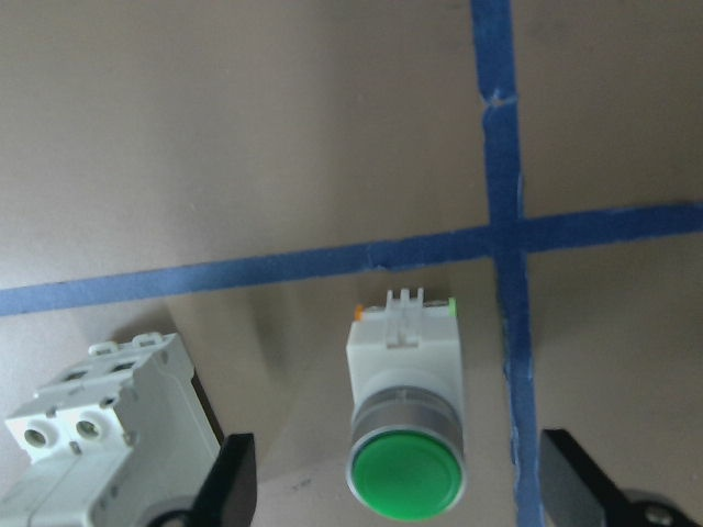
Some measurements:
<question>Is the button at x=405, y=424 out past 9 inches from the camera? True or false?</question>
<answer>False.</answer>
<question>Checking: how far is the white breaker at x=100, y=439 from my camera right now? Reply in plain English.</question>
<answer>I'd say 5.6 inches.</answer>
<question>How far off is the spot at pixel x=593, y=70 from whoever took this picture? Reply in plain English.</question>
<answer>5.3 inches or so.</answer>
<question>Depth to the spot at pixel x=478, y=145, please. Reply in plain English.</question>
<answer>Its depth is about 5.7 inches.</answer>
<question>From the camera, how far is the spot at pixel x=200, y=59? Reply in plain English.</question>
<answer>Depth: 5.6 inches.</answer>
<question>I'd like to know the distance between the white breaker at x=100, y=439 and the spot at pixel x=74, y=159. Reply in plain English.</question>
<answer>About 3.3 inches, straight-line.</answer>
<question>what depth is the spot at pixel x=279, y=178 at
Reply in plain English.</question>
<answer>Close to 6.0 inches.</answer>
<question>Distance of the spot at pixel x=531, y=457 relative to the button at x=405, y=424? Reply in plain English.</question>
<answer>Looks like 1.9 inches.</answer>
